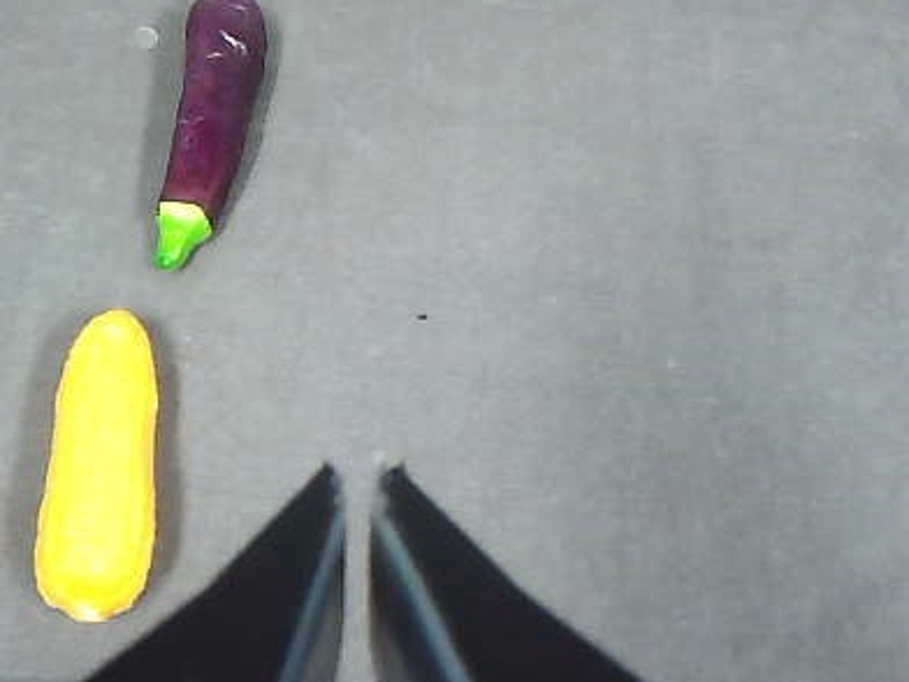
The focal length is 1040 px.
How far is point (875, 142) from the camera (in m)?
0.60
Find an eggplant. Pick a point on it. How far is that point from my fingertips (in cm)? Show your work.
Where the fingertips would meet: at (370, 487), depth ~ 13.4 cm
Eggplant: at (226, 22), depth ~ 53.4 cm
Forward = object depth - fingertip depth = 53.4 - 13.4 = 40.0 cm
Right of the fingertips ~ -7.4 cm
Down from the fingertips ~ -16.1 cm
Total distance = sqrt(forward**2 + right**2 + down**2) = sqrt(40.0**2 + (-7.4)**2 + (-16.1)**2) = 43.7 cm
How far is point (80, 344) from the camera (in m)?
0.44
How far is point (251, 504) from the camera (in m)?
0.45
